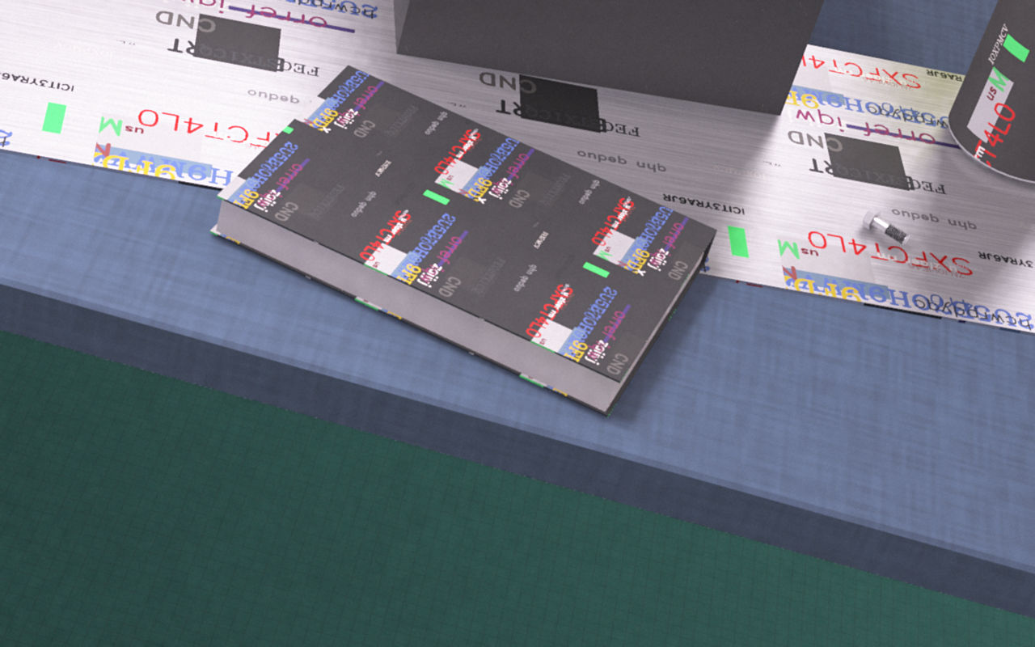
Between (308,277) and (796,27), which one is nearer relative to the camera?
(308,277)

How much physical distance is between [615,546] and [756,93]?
0.93 metres

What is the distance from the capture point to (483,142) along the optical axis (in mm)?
1070

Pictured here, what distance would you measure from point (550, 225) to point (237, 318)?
0.15 metres

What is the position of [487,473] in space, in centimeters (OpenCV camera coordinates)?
(-2.7, 13.5, 208.8)

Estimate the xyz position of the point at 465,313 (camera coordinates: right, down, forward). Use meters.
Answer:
(-0.022, -0.004, 0.976)

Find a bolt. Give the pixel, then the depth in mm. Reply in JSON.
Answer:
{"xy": [884, 226], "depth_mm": 1122}

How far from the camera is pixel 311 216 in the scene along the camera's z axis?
3.272 feet

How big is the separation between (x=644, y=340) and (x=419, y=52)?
23.6 centimetres

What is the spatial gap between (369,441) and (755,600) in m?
0.37

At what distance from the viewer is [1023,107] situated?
116.5 cm

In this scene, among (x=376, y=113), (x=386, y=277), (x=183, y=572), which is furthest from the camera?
(x=183, y=572)

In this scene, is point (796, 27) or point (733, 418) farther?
point (796, 27)

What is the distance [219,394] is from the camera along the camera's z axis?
2.08 meters

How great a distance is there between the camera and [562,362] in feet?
3.18

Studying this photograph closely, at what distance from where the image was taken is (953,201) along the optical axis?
1166 mm

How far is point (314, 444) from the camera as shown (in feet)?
6.77

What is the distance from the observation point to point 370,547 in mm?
1983
